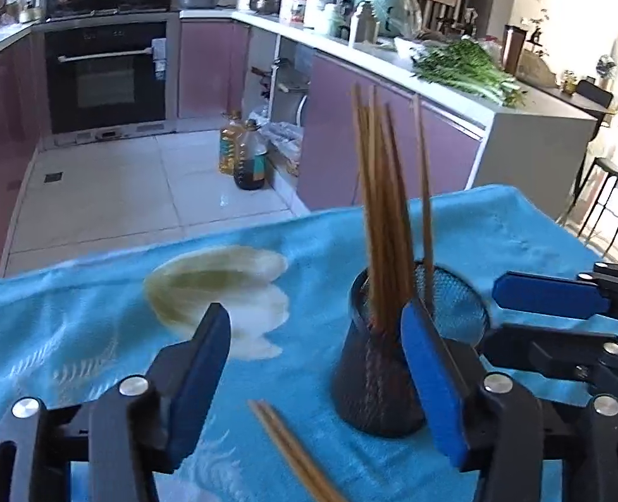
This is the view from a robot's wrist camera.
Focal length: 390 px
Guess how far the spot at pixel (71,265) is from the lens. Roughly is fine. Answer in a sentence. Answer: The spot at pixel (71,265) lies at roughly 12 in from the camera.
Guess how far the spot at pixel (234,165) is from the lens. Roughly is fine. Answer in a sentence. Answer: The spot at pixel (234,165) lies at roughly 75 in from the camera.
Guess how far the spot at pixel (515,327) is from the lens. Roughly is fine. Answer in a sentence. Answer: The spot at pixel (515,327) lies at roughly 5 in from the camera.
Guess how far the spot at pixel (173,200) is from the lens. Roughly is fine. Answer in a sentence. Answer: The spot at pixel (173,200) lies at roughly 69 in from the camera.
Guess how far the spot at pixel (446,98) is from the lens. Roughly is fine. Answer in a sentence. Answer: The spot at pixel (446,98) lies at roughly 32 in from the camera.
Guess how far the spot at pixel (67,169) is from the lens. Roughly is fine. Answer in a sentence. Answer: The spot at pixel (67,169) lies at roughly 72 in from the camera.
